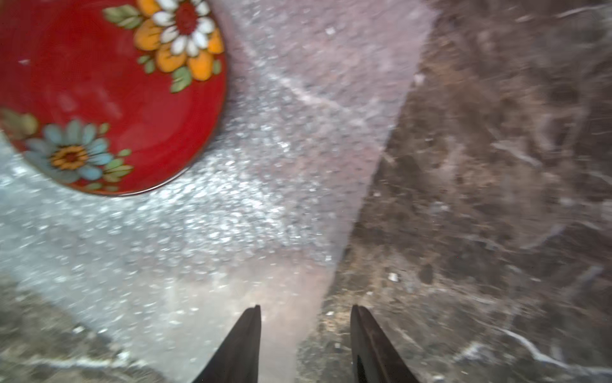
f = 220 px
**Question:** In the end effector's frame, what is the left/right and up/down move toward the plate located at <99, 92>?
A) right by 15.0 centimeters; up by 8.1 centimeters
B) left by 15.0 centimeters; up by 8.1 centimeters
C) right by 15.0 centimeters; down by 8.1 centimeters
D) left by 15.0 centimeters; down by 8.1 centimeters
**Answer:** B

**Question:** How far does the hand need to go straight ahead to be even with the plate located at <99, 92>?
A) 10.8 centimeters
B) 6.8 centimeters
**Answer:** A

